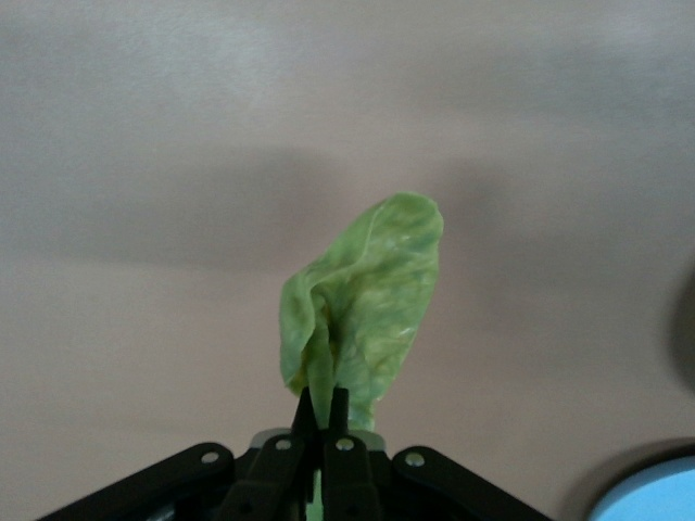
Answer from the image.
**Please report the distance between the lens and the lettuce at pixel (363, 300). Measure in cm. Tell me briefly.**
Around 15.8 cm.

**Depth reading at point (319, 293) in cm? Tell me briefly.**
About 15.6 cm.

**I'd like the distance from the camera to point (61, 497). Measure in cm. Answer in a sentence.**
That's 42.0 cm.

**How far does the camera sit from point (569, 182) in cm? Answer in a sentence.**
I'd say 26.3 cm.

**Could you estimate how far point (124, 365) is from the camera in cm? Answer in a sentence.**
The camera is 34.4 cm from point (124, 365).

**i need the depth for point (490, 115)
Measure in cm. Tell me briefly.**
Roughly 24.9 cm.

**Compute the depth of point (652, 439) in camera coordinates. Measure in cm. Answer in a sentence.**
It's roughly 34.5 cm from the lens.

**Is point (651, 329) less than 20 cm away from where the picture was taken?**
Nope.

